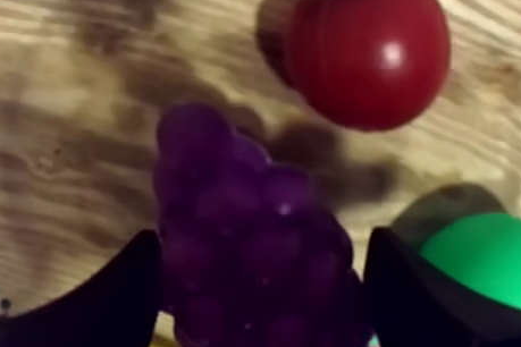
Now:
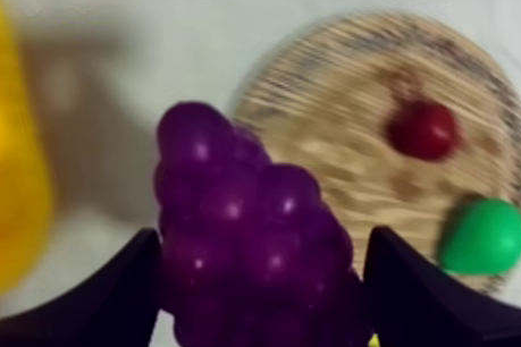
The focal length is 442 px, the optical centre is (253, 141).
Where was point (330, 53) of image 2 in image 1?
out of view
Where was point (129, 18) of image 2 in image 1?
out of view
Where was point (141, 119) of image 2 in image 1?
out of view
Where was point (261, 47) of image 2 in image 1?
out of view
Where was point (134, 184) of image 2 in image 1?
out of view
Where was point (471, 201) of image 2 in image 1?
[458, 202]
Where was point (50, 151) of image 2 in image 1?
out of view
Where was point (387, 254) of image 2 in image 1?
on the gripper
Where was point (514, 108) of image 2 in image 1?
out of view
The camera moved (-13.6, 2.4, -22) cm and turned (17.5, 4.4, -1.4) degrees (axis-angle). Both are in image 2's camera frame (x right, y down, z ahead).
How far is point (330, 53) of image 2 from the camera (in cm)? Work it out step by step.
In image 1: out of view, so can't triangulate
Depth: about 35.5 cm
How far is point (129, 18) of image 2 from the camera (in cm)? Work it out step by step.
In image 1: out of view, so can't triangulate
Depth: about 34.1 cm
